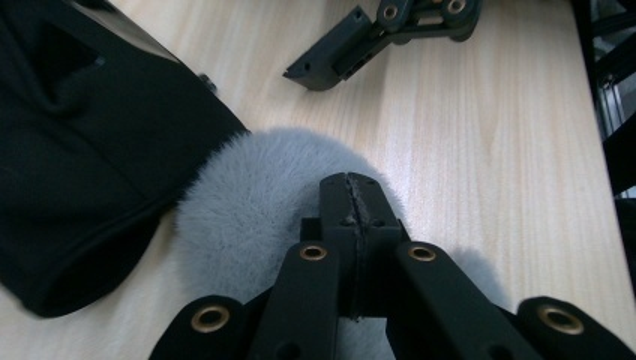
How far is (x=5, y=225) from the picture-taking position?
3.98 inches

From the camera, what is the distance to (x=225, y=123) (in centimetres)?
11.5

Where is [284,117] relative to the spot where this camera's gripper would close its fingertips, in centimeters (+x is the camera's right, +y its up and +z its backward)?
(-2.5, 3.6, -3.5)

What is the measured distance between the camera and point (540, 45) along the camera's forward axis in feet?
0.652

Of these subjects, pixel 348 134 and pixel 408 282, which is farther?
pixel 348 134

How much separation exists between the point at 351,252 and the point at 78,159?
97 mm

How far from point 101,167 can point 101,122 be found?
0.016 meters

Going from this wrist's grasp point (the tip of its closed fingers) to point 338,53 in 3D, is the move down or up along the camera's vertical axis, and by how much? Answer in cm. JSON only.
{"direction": "up", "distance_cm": 5.7}

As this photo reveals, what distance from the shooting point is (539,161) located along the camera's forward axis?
16.4cm

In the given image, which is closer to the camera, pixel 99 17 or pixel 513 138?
pixel 99 17

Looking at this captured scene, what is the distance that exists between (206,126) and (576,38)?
0.236 metres

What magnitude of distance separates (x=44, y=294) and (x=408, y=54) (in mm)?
183

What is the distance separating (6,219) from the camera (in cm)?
10.2

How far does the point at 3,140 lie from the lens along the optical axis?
0.110m

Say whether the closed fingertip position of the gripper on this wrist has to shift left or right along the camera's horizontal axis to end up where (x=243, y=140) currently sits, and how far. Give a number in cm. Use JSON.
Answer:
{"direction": "left", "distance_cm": 3.6}

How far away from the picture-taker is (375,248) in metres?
0.079

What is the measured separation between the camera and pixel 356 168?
126 mm

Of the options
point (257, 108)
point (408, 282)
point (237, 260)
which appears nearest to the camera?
point (408, 282)

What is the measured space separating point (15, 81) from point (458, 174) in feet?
0.583

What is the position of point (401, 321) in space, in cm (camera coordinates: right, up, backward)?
(1.8, -3.0, -6.9)

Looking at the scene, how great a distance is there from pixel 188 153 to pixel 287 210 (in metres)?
0.044

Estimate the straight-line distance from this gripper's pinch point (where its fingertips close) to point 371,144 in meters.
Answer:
0.047

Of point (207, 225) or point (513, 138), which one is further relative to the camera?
point (513, 138)

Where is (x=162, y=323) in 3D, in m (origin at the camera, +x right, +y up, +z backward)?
(-0.053, -0.048, -0.109)

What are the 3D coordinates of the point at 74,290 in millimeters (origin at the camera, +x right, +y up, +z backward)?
(-74, -34, -99)

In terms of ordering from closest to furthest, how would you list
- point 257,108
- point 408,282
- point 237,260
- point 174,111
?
1. point 408,282
2. point 237,260
3. point 174,111
4. point 257,108

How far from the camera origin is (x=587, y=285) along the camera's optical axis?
142 mm
